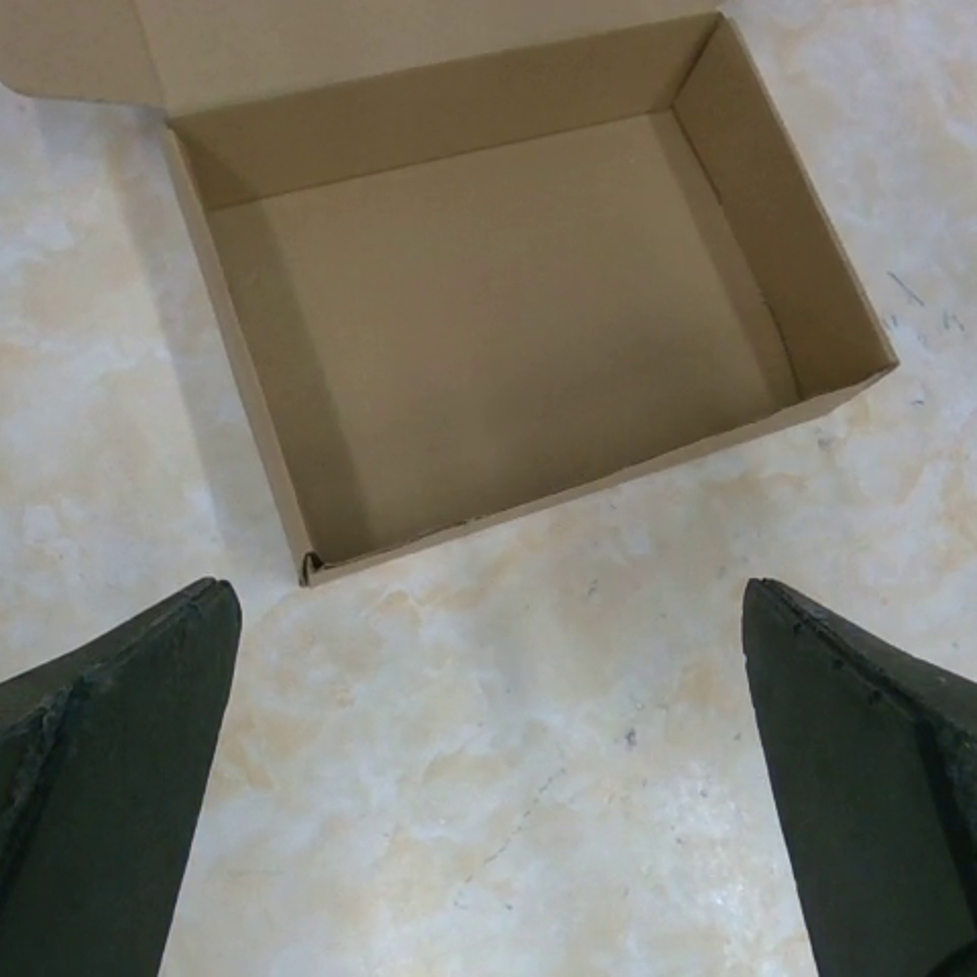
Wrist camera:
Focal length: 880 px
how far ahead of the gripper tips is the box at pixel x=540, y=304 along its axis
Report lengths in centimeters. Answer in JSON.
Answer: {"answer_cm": 25.2}
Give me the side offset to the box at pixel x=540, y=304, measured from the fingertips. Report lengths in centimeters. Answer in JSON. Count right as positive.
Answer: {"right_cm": 2.5}
